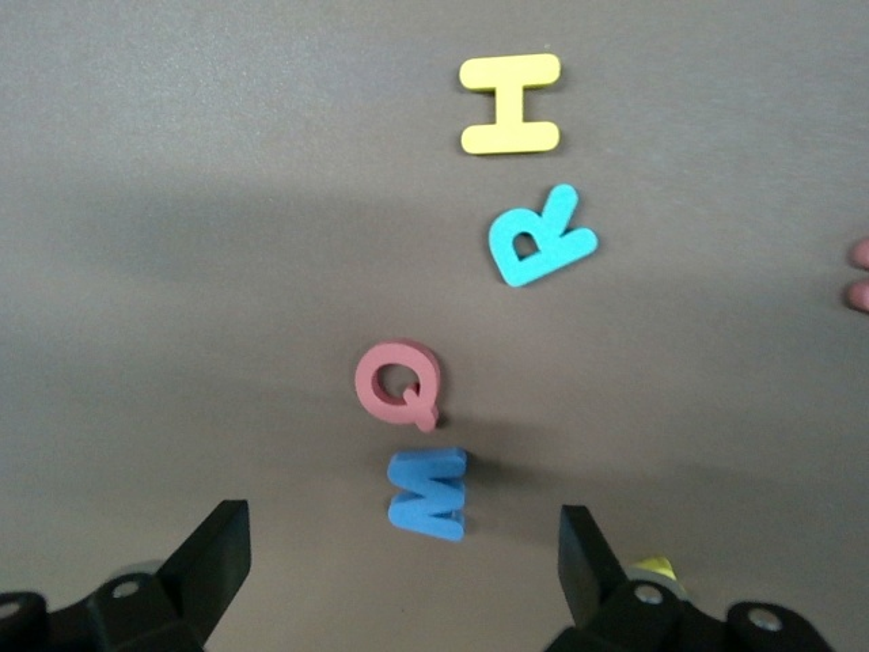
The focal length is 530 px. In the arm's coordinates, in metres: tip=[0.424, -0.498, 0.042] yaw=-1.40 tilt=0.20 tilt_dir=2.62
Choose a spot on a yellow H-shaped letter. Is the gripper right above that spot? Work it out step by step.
Yellow H-shaped letter: at (505, 75)
Going straight down, the gripper lands at: (426, 463)
Error right in the picture ≈ 0.029 m
Error up in the picture ≈ 0.138 m
Picture right, in the arm's axes = (cos(yaw), sin(yaw)) = (cos(-1.40), sin(-1.40)) = (0.170, -0.985)
Picture up, in the arm's axes = (-sin(yaw), cos(yaw)) = (0.985, 0.170)
Move = error right * picture right + error up * picture up = 0.029 * (0.170, -0.985) + 0.138 * (0.985, 0.170) = (0.141, -0.005) m
Target = tip + move = (0.424, -0.498) + (0.141, -0.005) = (0.565, -0.503) m
Length of the move = sqrt(0.141^2 + (-0.005)^2) = 0.141 m
Lined up (within 0.02 m)? 0.141 >= 0.02, so no
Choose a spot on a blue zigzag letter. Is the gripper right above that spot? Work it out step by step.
Blue zigzag letter: at (429, 505)
Going straight down, the gripper lands at: (426, 463)
Error right in the picture ≈ 0.001 m
Error up in the picture ≈ -0.019 m
Picture right, in the arm's axes = (cos(yaw), sin(yaw)) = (cos(-1.40), sin(-1.40)) = (0.170, -0.985)
Picture up, in the arm's axes = (-sin(yaw), cos(yaw)) = (0.985, 0.170)
Move = error right * picture right + error up * picture up = 0.001 * (0.170, -0.985) + (-0.019) * (0.985, 0.170) = (-0.019, -0.004) m
Target = tip + move = (0.424, -0.498) + (-0.019, -0.004) = (0.405, -0.502) m
Length of the move = sqrt((-0.019)^2 + (-0.004)^2) = 0.019 m
Lined up (within 0.02 m)? 0.019 < 0.02, so yes
